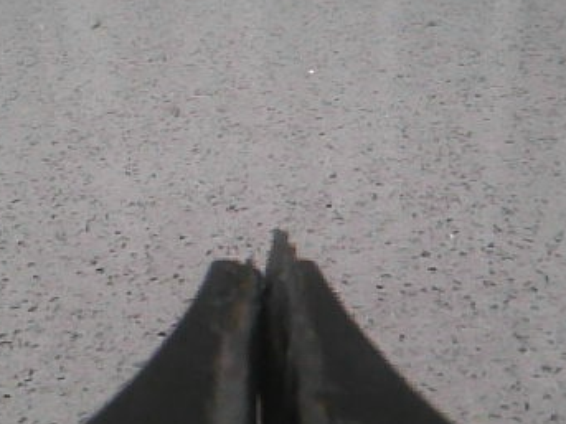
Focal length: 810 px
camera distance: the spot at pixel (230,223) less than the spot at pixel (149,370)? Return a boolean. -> False
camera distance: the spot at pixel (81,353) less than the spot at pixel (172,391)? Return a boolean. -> False
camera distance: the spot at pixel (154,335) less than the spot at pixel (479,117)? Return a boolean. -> True
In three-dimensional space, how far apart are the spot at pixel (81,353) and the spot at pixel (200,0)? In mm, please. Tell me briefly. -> I'd say 295 mm.
